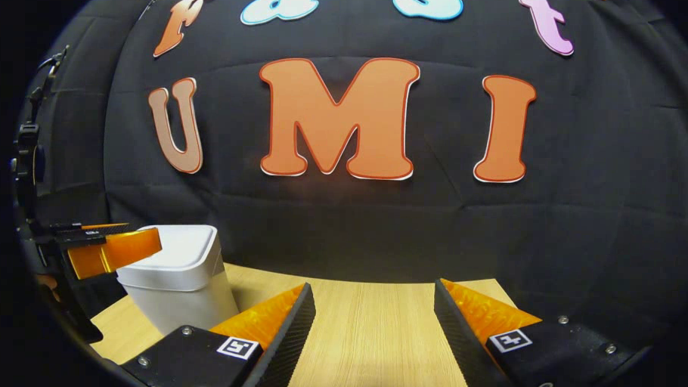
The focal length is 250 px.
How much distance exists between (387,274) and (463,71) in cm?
66.1

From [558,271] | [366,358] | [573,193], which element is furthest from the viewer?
[558,271]

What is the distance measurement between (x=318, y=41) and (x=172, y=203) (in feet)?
2.219

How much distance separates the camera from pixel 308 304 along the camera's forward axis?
0.448ft

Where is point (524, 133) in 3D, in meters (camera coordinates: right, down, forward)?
(0.460, -0.172, 0.485)

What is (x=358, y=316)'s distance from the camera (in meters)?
0.584

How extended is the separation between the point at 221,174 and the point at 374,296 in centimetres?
59.0

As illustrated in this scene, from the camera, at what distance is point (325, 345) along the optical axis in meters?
0.473

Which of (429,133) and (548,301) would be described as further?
(548,301)

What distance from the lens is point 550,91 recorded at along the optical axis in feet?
1.401

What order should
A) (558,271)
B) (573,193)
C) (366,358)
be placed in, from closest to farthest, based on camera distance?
(366,358)
(573,193)
(558,271)

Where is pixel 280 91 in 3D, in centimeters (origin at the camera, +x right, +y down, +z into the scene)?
(-15.3, -26.7, 51.1)

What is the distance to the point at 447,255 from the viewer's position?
641 mm

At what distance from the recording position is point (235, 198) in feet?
2.049

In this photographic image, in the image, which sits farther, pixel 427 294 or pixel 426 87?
pixel 427 294

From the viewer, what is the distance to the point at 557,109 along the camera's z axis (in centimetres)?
44.0

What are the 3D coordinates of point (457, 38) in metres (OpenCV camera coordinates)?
(0.266, -0.424, 0.427)

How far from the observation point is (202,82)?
49.9 cm

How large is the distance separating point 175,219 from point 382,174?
0.662 metres

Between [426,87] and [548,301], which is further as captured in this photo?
[548,301]

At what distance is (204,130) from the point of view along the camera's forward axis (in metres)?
0.553

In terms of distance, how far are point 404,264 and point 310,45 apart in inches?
27.72

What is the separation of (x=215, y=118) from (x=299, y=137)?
24.0 cm
